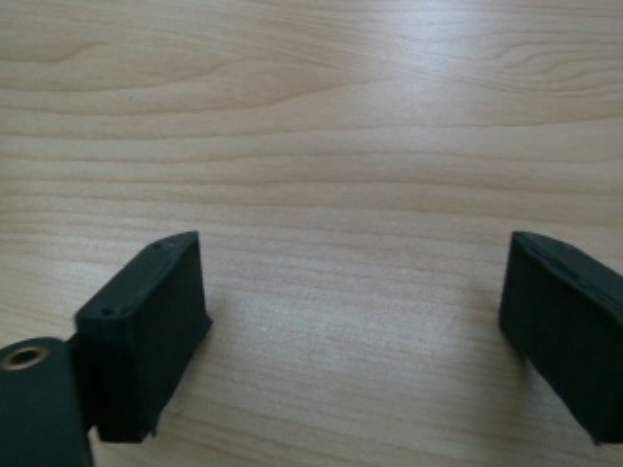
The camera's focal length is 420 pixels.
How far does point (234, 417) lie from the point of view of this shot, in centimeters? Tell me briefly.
Looks like 9.5 centimetres.

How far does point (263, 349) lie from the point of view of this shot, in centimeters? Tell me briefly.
Looks like 10.2 centimetres.

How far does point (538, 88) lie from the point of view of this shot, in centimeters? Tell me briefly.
Looks like 14.3 centimetres.

